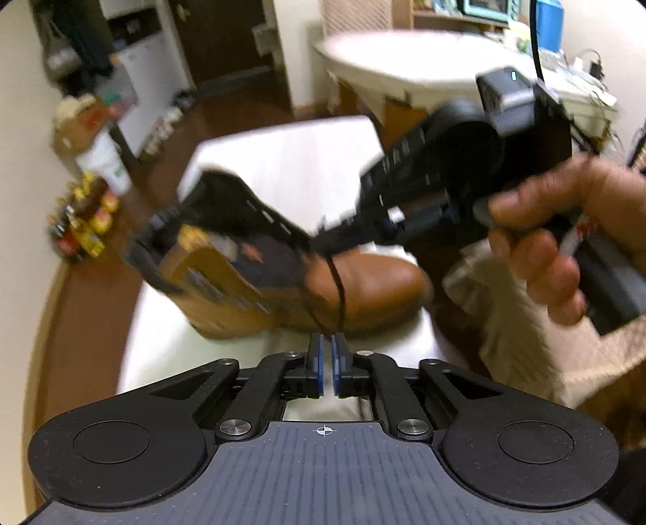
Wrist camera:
| depth reading for the spot at [305, 34] (metres) | 1.496 |
| more distant: the spot at [508, 285] or the spot at [296, 295] | spot at [508, 285] |
| the spot at [203, 303] distance to camera (metres) | 0.234 |
| the spot at [96, 294] depth estimate (metres) | 1.207 |
| 3D distance between the spot at [305, 34] and the spot at [296, 295] (metres) | 1.929 |
| the spot at [177, 187] camera distance (metres) | 1.608 |
| distance from camera to the spot at [580, 308] (metres) | 0.105 |
